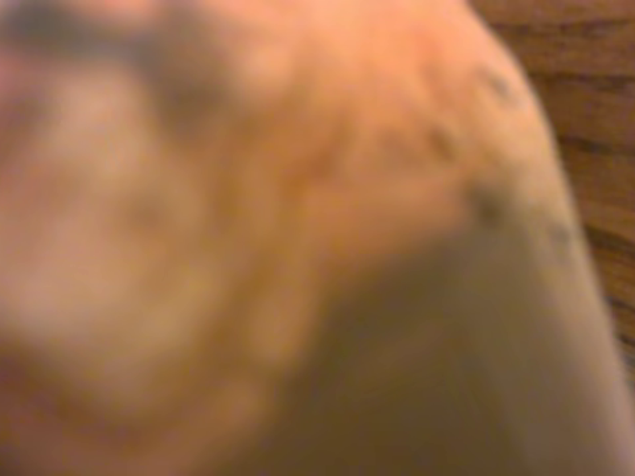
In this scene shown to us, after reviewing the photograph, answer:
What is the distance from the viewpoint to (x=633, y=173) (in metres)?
0.052

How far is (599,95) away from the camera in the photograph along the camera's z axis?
5.1cm

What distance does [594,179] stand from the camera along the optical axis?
55mm

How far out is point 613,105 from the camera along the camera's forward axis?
0.165ft

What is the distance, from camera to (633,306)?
0.191 feet

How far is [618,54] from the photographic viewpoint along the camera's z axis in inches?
1.88

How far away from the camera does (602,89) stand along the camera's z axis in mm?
51
